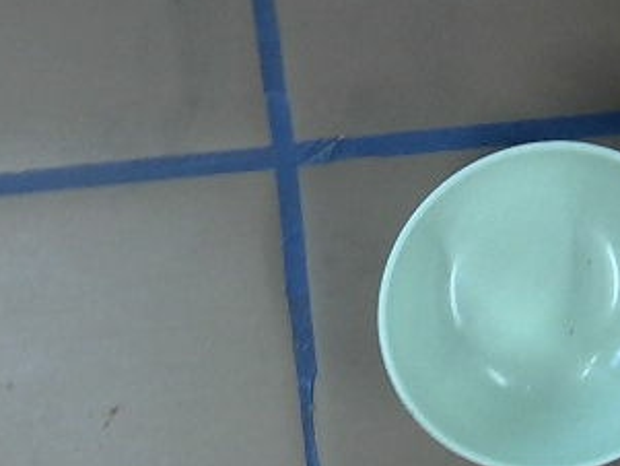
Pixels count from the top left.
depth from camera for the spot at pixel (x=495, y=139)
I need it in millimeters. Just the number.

416

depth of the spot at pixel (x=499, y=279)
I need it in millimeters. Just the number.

422

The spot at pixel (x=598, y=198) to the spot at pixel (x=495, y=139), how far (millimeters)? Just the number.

52

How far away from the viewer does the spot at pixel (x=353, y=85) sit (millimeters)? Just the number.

417

